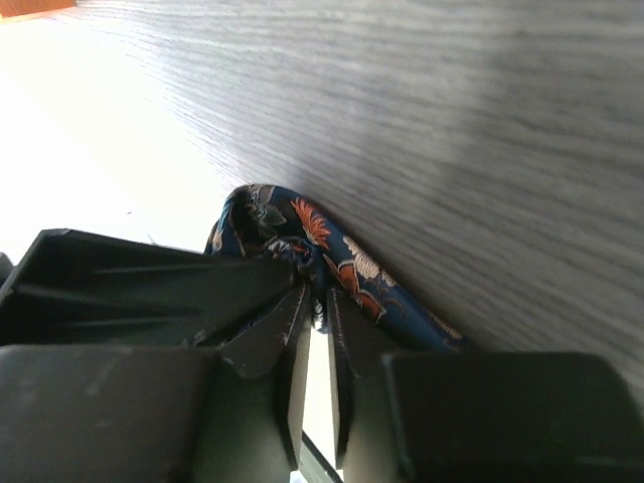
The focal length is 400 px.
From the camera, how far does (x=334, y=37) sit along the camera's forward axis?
0.304ft

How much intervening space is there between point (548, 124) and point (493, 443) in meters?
0.053

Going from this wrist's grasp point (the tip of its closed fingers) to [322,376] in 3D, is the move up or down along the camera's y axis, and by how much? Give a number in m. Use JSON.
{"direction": "down", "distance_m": 0.060}

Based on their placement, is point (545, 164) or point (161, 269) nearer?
point (545, 164)

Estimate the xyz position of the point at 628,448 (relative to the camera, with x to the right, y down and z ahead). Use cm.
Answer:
(2.3, 1.6, 2.9)

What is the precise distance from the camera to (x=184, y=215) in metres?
0.332

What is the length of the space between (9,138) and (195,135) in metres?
0.541

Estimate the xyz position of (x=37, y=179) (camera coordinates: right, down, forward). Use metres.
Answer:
(-0.452, -0.097, 0.617)

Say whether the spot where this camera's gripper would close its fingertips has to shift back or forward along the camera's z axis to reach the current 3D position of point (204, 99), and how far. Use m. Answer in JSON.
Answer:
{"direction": "forward", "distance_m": 0.025}

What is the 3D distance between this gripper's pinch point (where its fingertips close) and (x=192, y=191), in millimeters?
157

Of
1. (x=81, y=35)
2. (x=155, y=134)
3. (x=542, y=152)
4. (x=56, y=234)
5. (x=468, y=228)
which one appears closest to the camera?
(x=542, y=152)

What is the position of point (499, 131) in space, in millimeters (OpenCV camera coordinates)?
(32, -20, 70)

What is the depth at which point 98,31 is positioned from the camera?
0.277 m

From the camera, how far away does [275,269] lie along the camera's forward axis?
136mm

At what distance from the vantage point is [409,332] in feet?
0.348

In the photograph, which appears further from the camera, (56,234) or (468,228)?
(56,234)

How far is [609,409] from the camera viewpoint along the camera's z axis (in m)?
0.031

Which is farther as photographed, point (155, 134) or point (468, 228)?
point (155, 134)

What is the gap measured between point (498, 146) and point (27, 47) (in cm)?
68.4

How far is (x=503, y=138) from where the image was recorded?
0.070m

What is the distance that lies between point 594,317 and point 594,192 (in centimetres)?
2.5

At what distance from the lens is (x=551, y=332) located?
0.081 meters

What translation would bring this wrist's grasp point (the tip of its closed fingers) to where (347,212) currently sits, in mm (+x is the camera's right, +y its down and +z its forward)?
(10, -27, -26)

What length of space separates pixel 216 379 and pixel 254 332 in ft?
0.170

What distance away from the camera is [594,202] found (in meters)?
0.063

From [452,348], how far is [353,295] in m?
0.033

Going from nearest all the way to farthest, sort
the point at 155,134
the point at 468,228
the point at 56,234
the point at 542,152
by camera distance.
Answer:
the point at 542,152 → the point at 468,228 → the point at 56,234 → the point at 155,134
